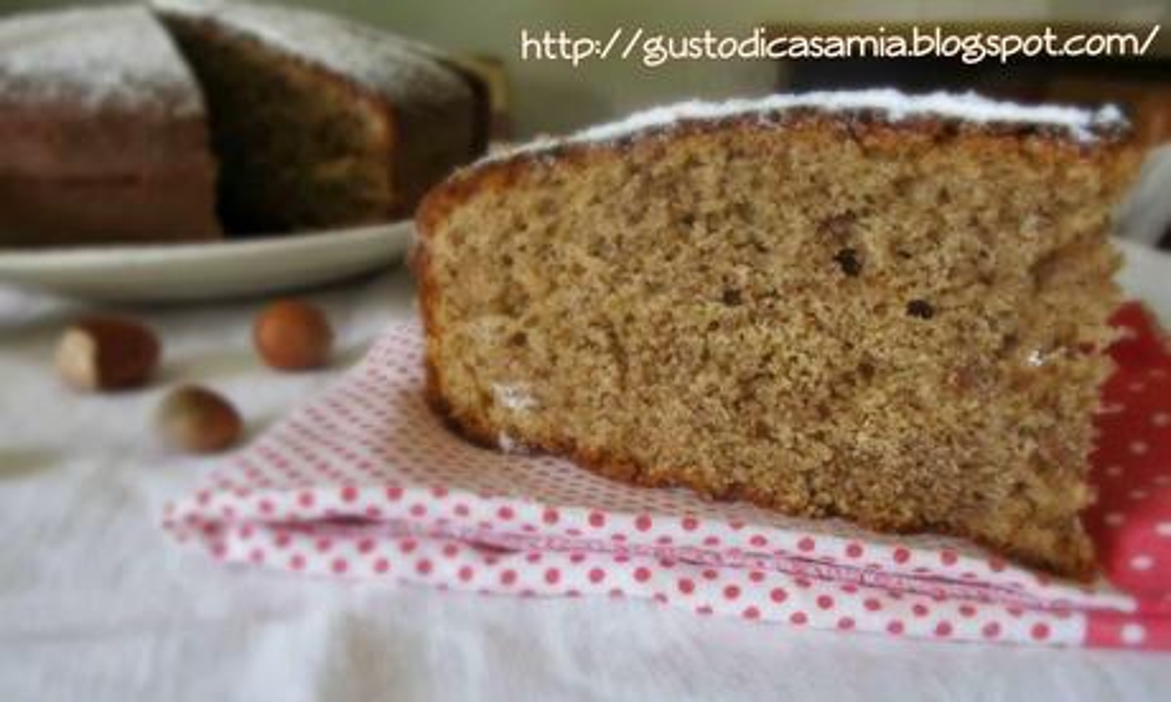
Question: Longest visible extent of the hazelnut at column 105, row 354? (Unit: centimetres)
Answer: 2.1

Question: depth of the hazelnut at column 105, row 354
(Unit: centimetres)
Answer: 36.8

